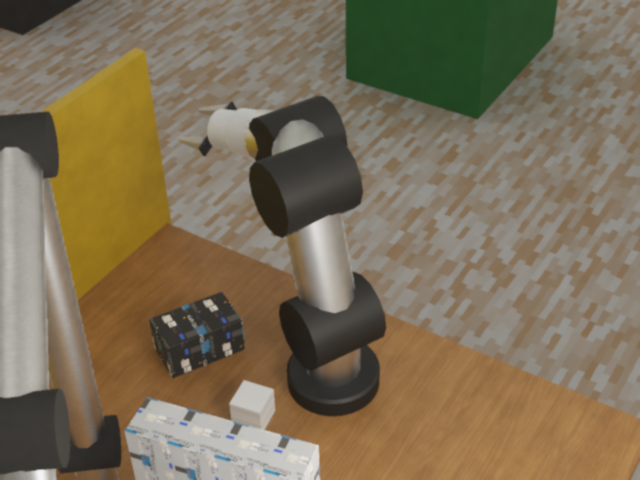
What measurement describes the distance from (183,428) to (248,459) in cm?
8.2

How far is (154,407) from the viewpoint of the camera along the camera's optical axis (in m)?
1.099

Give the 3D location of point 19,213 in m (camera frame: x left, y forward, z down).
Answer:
(0.268, 0.916, -0.024)

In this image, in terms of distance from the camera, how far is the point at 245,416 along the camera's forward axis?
1434 millimetres

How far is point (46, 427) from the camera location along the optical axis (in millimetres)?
793

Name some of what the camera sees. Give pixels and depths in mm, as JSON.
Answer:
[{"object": "block", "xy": [253, 405], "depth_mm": 1426}]

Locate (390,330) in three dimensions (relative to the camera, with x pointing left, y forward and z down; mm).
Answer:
(-110, 1596, 141)

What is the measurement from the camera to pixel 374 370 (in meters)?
1.486

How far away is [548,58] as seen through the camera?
3607mm

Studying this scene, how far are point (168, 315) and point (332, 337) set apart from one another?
0.966 feet

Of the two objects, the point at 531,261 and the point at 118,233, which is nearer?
the point at 118,233

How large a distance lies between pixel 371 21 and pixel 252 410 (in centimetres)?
214.8

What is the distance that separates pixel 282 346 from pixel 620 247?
154.1cm

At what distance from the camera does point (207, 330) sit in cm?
151.5

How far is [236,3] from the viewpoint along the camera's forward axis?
3979 millimetres

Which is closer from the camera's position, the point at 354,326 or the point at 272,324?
the point at 354,326

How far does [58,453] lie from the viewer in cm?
79.8

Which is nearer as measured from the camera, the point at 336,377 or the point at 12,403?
the point at 12,403
